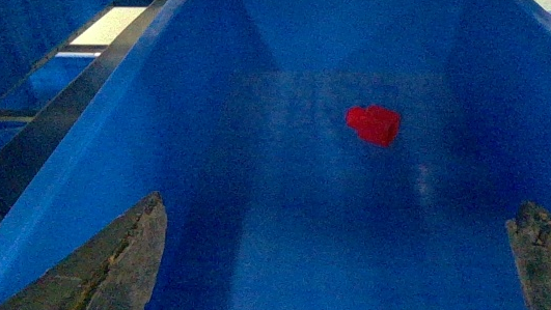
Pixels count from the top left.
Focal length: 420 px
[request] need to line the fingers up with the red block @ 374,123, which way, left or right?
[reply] For the red block @ 374,123, it's right.
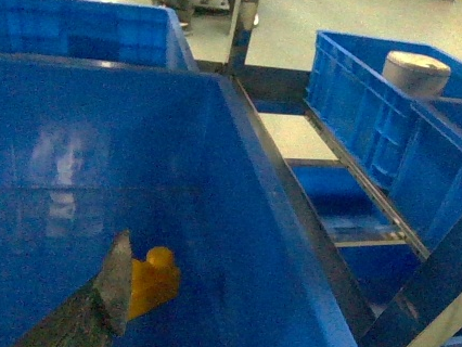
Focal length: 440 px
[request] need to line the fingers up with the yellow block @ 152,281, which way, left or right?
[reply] For the yellow block @ 152,281, it's left.
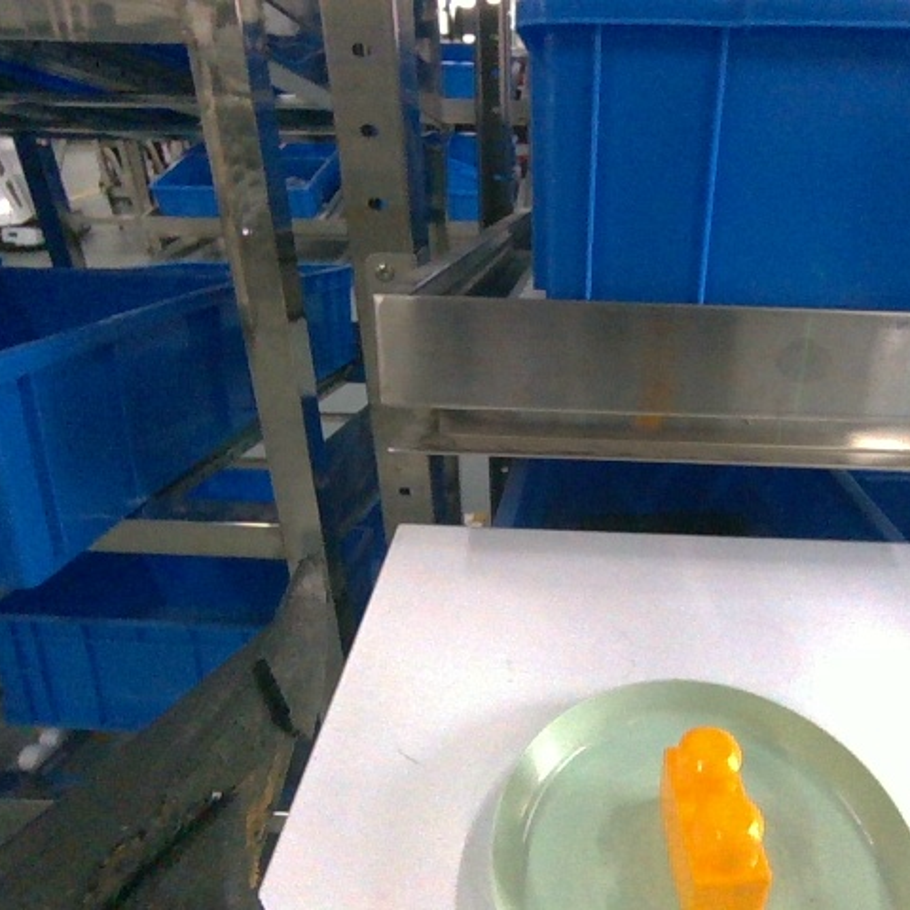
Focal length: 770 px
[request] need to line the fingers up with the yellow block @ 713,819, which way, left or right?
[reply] For the yellow block @ 713,819, it's right.
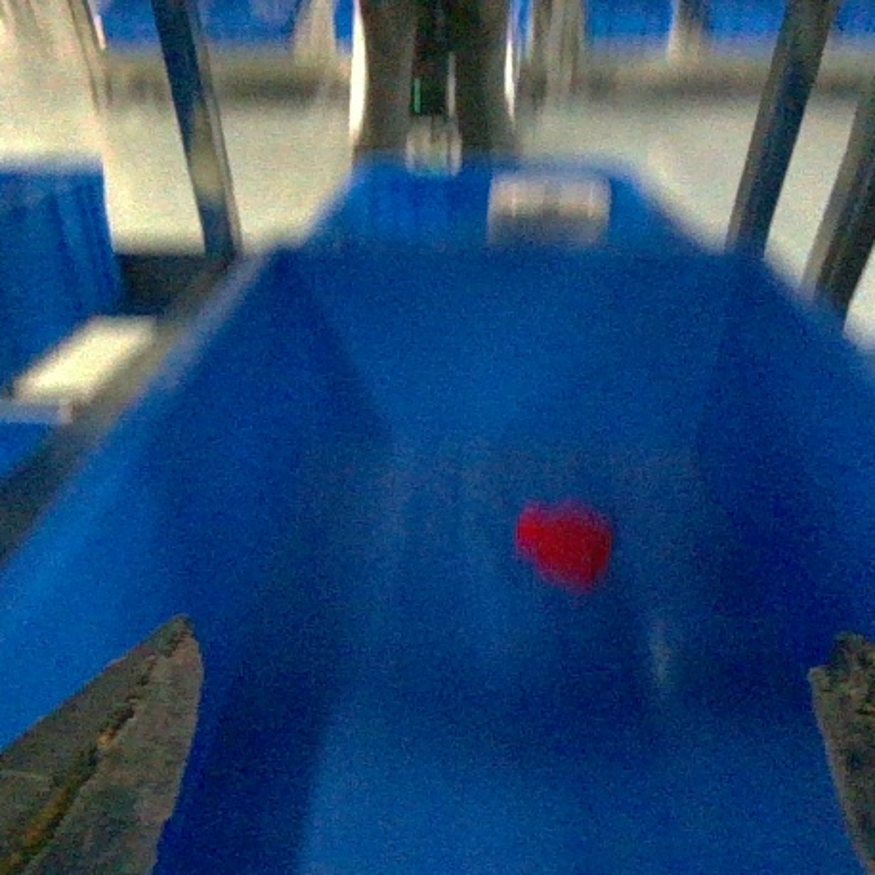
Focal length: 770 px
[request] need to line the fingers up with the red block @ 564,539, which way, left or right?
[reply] For the red block @ 564,539, it's right.
